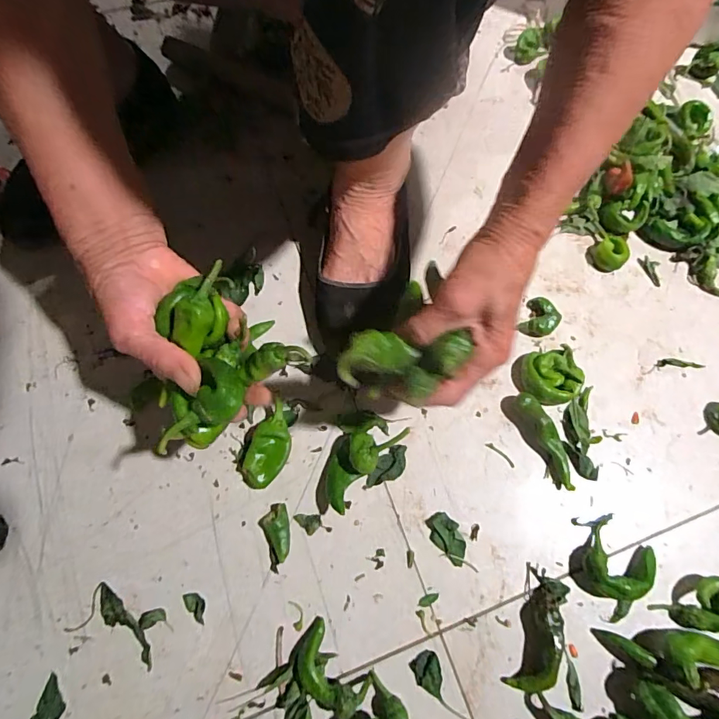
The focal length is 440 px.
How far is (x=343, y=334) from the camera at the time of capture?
0.419m

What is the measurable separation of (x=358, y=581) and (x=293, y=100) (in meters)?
0.521

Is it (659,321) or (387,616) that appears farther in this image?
(659,321)

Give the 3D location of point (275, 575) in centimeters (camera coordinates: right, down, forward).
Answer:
(-6.9, 17.9, 36.4)

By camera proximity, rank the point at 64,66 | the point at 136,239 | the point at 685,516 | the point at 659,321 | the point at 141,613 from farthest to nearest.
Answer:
the point at 659,321 → the point at 685,516 → the point at 141,613 → the point at 136,239 → the point at 64,66

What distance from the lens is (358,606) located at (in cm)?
35.8

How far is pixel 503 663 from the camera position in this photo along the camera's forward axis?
34.8 cm

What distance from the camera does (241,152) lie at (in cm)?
50.9

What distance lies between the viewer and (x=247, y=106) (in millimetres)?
523

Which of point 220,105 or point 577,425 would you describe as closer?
point 577,425

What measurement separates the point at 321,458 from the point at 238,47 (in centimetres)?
48.5

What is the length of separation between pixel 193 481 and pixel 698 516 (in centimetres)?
44.9

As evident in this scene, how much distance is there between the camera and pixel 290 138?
0.513m

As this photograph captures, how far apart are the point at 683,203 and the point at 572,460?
321 millimetres

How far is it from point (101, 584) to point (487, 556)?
31.9 cm

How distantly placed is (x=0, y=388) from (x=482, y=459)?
450mm

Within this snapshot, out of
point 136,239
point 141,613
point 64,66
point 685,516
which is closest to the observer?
point 64,66

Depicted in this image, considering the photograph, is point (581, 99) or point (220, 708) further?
point (220, 708)

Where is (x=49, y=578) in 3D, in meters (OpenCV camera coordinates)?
(-0.252, 0.178, 0.358)

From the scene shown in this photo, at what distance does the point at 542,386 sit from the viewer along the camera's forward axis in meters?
0.408

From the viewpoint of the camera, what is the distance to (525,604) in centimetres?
36.2

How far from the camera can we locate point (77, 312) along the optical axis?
0.433 meters

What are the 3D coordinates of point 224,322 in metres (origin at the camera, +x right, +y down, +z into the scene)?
(-0.095, -0.026, 0.312)
